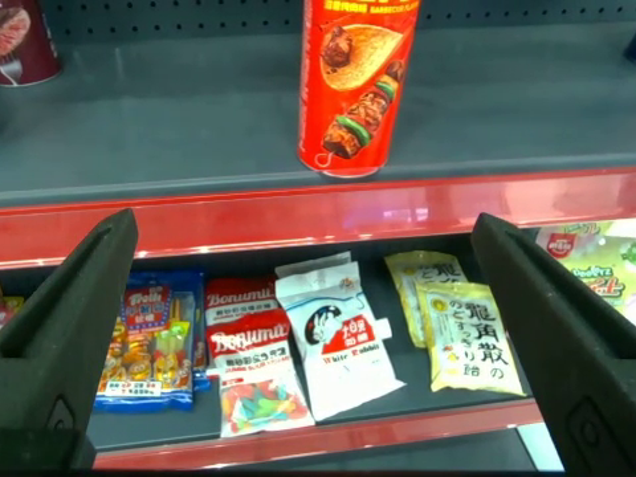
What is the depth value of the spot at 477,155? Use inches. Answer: 13
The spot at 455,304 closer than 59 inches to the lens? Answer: yes
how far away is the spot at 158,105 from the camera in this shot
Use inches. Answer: 15
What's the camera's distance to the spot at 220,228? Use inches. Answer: 11
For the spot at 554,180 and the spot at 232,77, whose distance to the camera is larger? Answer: spot at 232,77
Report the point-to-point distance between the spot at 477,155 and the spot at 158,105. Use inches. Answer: 10
